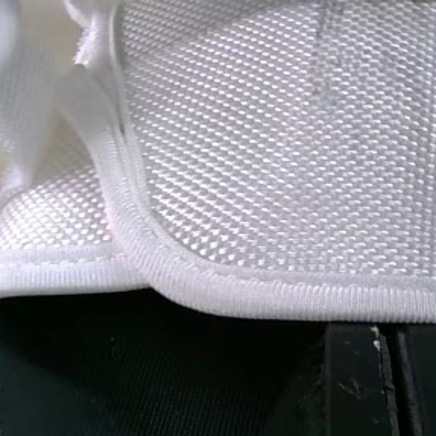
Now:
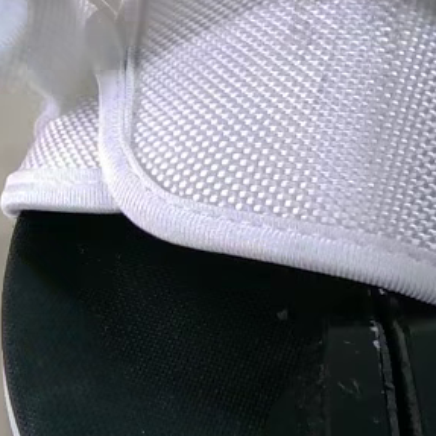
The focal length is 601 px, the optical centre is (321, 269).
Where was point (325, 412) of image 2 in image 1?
on the gripper
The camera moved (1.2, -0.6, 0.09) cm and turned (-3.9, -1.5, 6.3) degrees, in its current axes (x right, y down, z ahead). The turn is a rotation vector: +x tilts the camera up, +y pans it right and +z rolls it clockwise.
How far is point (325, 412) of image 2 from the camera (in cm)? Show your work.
Same point in image 1: it moves with the camera, so can't triangulate
Depth ≈ 6.4 cm
